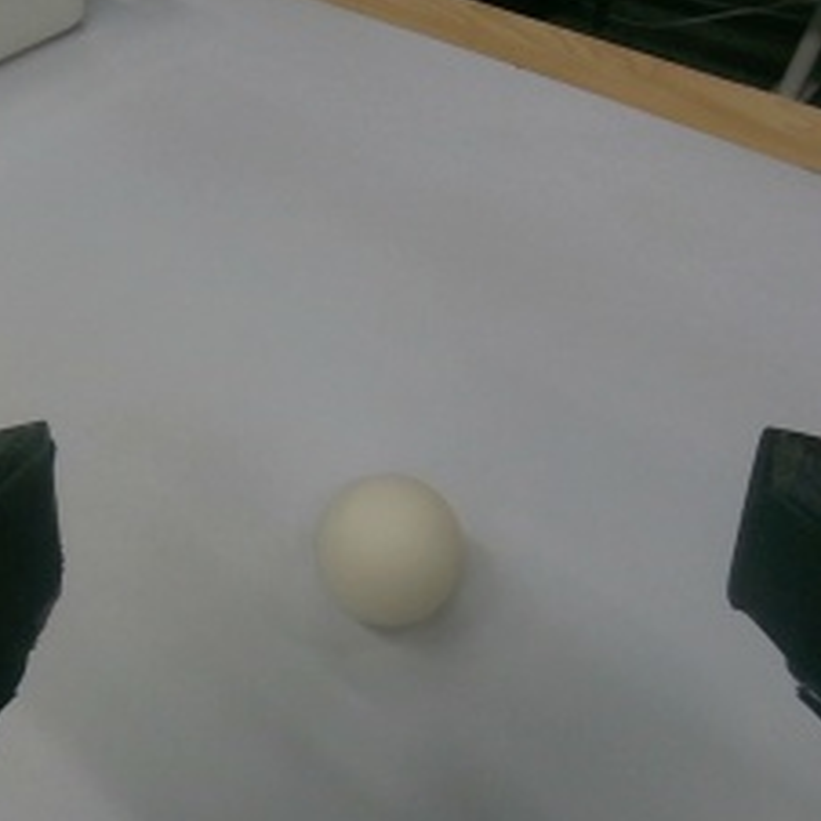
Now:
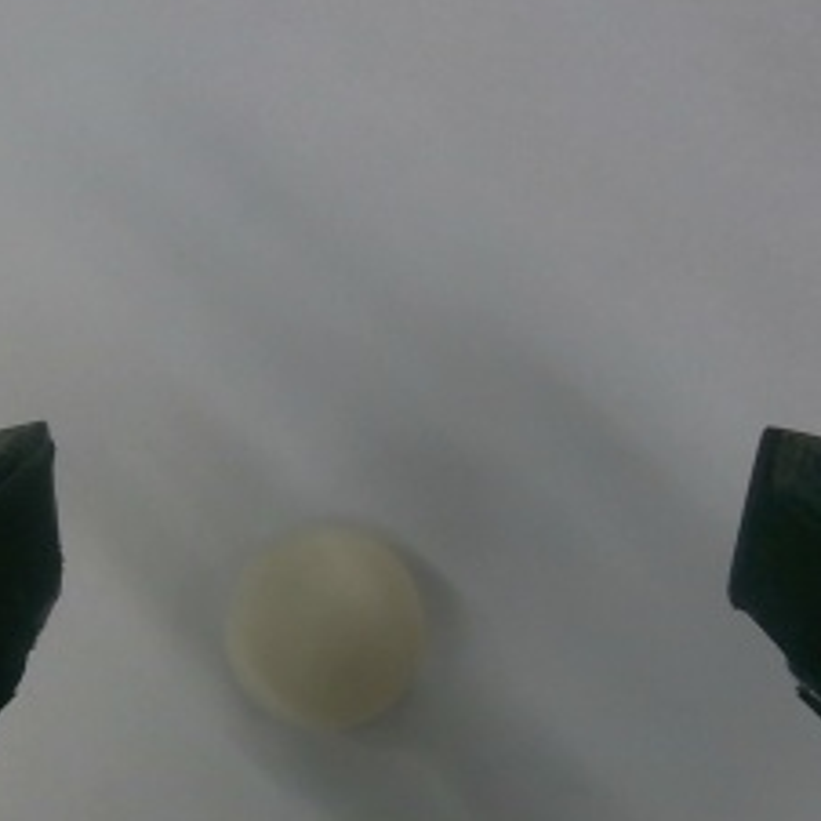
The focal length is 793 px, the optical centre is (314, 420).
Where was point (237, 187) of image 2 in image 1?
[284, 308]
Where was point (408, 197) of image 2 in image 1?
[407, 303]
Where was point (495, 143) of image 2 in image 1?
[464, 267]
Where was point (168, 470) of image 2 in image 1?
[256, 485]
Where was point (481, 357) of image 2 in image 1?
[479, 394]
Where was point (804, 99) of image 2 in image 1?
[677, 222]
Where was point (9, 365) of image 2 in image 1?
[129, 429]
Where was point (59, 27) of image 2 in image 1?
[147, 228]
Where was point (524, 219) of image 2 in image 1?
[494, 309]
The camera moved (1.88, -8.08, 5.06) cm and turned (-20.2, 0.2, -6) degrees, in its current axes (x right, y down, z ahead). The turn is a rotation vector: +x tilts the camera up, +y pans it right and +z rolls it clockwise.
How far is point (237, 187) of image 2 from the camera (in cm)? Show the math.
Same point in image 1: (284, 308)
Lens distortion: small
Without the rotation = (284, 308) rotated by (20.2, -0.2, 6) degrees = (307, -9)
Parallax in y = -9 - 187 = -196 px
Pixels from centre = -9 - 420 = -429 px
Depth = (focal length * move down - pixels from centre * move ahead) / parallax = (793 * (-8.08) - (-429) * 5.06) / (-196) = (-6407.44 - (-2170.74)) / (-196) = -4236.7 / (-196) = 21.6 cm
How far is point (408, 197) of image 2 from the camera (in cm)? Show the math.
Same point in image 1: (407, 303)
Lens distortion: small
Without the rotation = (407, 303) rotated by (20.2, -0.2, 6) degrees = (445, 1)
Parallax in y = 1 - 197 = -196 px
Pixels from centre = 1 - 420 = -419 px
Depth = (focal length * move down - pixels from centre * move ahead) / parallax = (793 * (-8.08) - (-419) * 5.06) / (-196) = (-6407.44 - (-2120.14)) / (-196) = -4287.3 / (-196) = 21.9 cm
